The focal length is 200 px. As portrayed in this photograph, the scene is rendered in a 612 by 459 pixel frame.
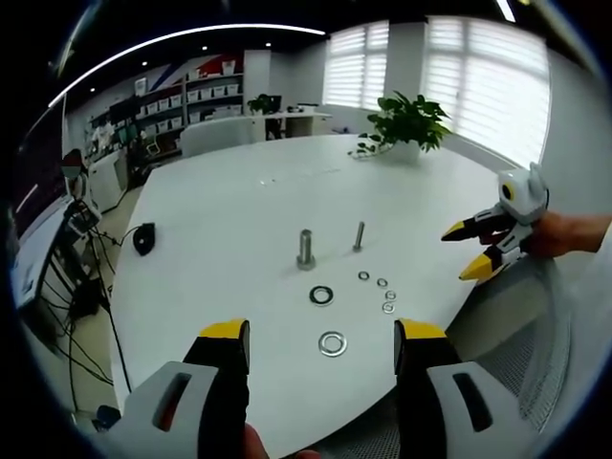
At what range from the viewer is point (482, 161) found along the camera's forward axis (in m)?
1.640

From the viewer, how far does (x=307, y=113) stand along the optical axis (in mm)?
2593

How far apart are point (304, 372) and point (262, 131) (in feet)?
8.399

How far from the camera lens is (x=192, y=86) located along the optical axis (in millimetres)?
2495

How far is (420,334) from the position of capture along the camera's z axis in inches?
3.24

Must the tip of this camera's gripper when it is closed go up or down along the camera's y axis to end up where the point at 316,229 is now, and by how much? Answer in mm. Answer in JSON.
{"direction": "up", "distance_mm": 67}

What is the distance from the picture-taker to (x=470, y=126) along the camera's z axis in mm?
1609

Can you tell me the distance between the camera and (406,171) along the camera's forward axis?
78.8 centimetres

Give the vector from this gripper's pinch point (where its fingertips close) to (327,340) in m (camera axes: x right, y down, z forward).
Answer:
(0.013, 0.080, 0.121)

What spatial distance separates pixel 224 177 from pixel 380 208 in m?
0.520

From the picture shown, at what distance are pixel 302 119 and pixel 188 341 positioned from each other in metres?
3.119

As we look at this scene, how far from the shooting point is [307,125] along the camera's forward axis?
268.3cm

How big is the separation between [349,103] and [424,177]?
3005 millimetres

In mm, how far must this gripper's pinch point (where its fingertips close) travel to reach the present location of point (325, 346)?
142

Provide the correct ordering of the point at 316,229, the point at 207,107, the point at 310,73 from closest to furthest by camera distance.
the point at 316,229, the point at 207,107, the point at 310,73

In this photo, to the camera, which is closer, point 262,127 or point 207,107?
point 262,127

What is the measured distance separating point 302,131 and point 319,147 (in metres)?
2.146

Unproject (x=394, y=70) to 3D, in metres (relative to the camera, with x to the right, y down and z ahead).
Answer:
(1.113, -2.297, 1.982)

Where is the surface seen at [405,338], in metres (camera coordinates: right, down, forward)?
(0.044, 0.050, 0.082)

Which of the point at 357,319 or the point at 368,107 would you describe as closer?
the point at 357,319

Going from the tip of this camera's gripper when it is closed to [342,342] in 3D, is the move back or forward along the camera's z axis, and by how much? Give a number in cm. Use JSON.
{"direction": "forward", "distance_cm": 11.9}

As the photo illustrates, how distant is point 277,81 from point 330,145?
12.490 feet

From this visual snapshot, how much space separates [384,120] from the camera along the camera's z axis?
2.559 ft

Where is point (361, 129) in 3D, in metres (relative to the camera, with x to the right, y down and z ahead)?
(0.767, -1.708, 2.937)

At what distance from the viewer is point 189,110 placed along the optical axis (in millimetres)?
2722

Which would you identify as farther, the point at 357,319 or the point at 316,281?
the point at 316,281

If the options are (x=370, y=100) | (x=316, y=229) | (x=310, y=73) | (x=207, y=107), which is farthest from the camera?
(x=310, y=73)
